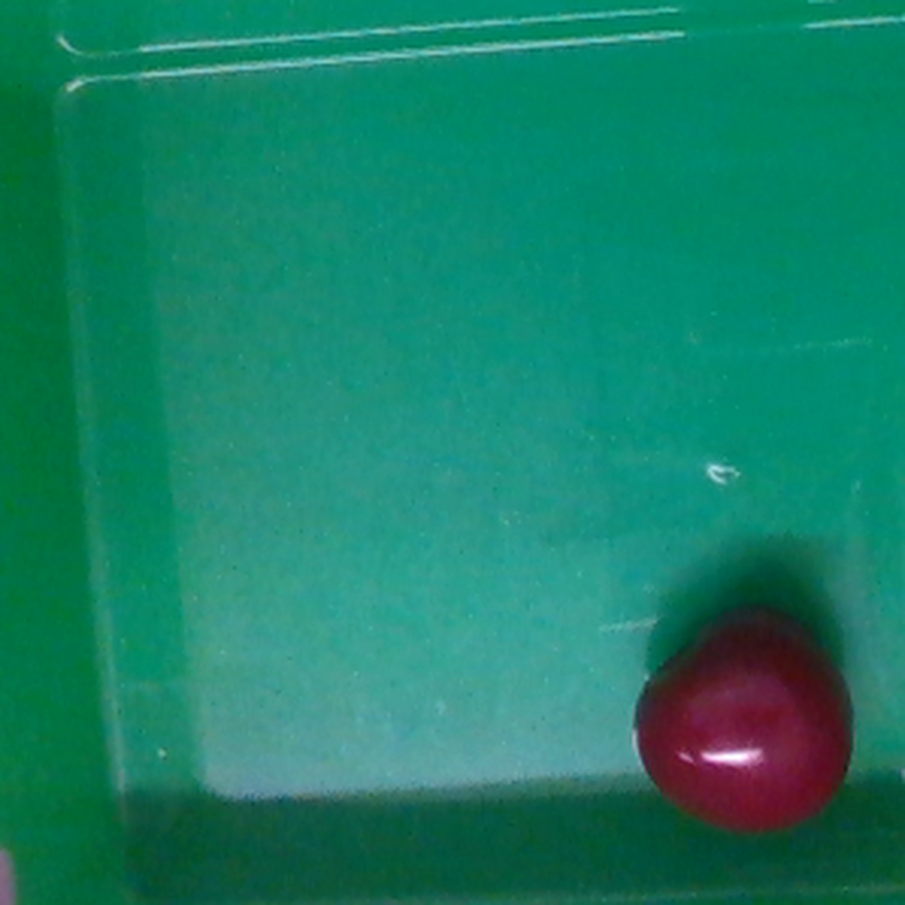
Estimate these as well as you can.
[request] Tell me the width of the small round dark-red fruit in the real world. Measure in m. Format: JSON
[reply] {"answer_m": 0.054}
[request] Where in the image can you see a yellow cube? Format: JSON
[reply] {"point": null}
